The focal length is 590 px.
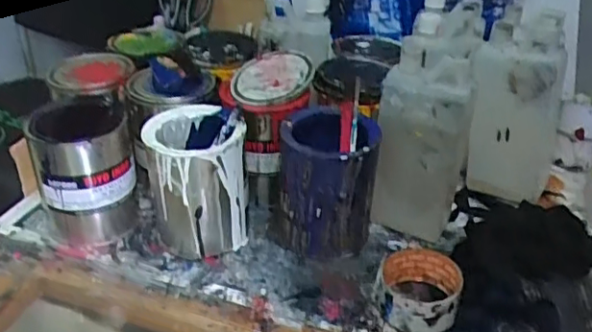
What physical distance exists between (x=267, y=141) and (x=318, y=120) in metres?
0.063

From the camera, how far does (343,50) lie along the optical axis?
76.7 cm

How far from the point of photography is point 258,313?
59.4 centimetres

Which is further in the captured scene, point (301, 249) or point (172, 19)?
point (172, 19)

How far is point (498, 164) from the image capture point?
0.771 metres

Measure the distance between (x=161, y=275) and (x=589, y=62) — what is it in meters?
0.649

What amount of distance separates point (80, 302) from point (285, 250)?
0.756 feet

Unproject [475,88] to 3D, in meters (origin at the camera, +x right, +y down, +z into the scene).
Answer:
(0.192, -0.083, 0.632)

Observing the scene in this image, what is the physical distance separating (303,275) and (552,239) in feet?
0.997

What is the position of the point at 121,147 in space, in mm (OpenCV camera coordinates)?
(-188, -20, 636)

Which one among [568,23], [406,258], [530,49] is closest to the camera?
[406,258]

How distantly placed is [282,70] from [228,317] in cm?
28.3

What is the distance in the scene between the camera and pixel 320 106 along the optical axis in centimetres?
66.8

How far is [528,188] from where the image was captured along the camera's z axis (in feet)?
2.776

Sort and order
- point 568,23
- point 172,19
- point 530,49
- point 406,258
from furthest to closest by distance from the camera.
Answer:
point 172,19 > point 568,23 > point 530,49 > point 406,258

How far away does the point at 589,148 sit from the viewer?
2.672 feet

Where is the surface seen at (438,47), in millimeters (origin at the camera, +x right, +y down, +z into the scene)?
(176, -146, 728)

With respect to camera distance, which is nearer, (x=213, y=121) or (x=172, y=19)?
(x=213, y=121)

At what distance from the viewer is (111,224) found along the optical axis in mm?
680

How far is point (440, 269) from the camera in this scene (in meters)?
0.608

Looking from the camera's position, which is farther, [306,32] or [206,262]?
[306,32]

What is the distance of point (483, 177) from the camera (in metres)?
0.787

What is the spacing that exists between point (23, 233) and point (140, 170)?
0.495 feet
